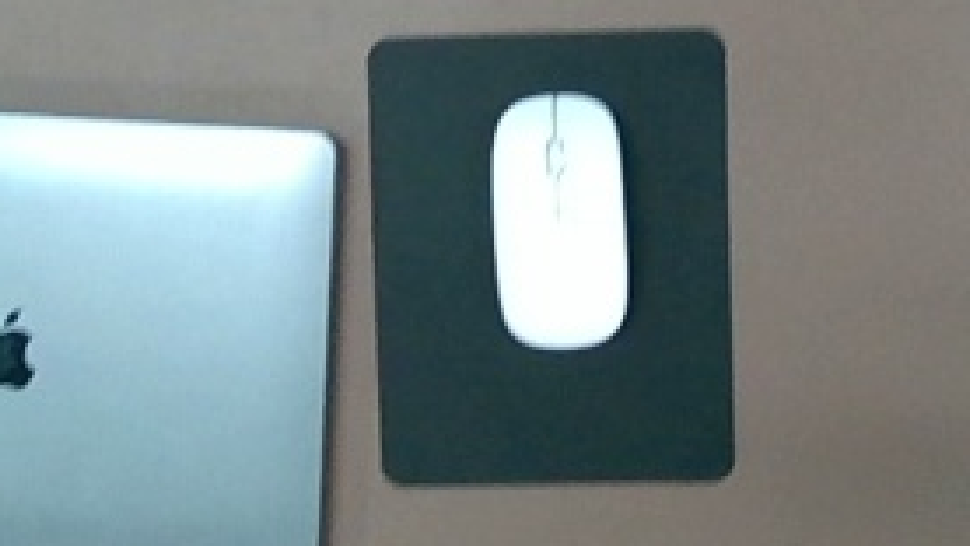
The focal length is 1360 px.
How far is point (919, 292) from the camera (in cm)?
62.3
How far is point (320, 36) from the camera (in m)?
0.62
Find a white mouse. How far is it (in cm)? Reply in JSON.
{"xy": [555, 155], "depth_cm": 60.2}
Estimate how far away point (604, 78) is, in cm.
62.2
